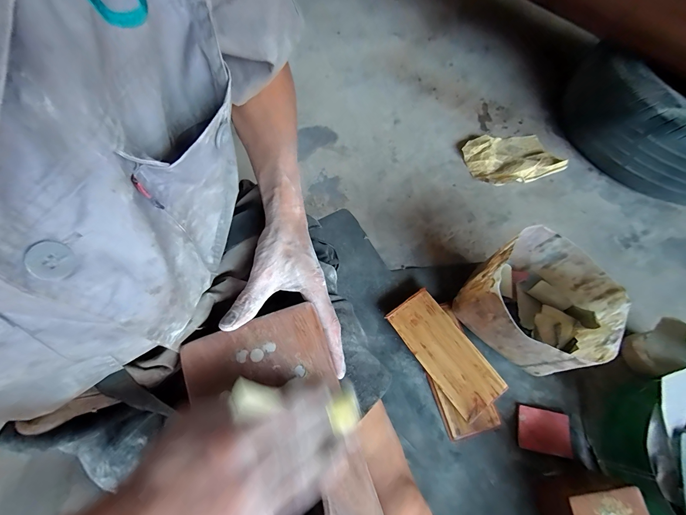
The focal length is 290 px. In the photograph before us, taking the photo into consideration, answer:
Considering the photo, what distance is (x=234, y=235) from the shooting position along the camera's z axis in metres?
0.320

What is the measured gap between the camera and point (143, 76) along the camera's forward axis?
0.489 ft

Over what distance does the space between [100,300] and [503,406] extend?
26.49 inches

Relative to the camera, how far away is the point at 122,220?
14.3 centimetres

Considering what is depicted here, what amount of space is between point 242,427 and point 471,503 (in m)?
0.529

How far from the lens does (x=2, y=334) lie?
152 millimetres

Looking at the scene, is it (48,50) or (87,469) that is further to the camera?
(87,469)

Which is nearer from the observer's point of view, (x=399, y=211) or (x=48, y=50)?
(x=48, y=50)

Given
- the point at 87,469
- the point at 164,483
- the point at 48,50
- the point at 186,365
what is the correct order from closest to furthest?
the point at 48,50 < the point at 164,483 < the point at 186,365 < the point at 87,469

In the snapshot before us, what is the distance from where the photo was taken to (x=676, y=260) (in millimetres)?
712

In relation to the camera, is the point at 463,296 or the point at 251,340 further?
the point at 463,296

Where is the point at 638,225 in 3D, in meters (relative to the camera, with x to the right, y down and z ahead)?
(0.770, -0.083, 0.758)

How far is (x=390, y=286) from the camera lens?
68.6 cm

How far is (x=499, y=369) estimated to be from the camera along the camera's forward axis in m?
0.604

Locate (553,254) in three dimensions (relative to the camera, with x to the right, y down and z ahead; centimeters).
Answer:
(41.5, -0.6, 57.3)

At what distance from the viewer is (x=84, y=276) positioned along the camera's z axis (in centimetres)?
14.2

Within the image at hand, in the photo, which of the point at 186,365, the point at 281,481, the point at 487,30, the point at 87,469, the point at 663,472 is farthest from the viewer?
the point at 487,30

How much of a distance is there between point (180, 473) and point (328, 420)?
105mm

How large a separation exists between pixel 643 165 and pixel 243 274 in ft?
3.232

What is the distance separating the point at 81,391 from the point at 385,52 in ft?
4.039

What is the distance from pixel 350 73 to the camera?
1.012 m

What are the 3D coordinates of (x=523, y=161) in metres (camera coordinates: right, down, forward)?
(0.496, -0.263, 0.802)

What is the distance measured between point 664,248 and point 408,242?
2.095ft
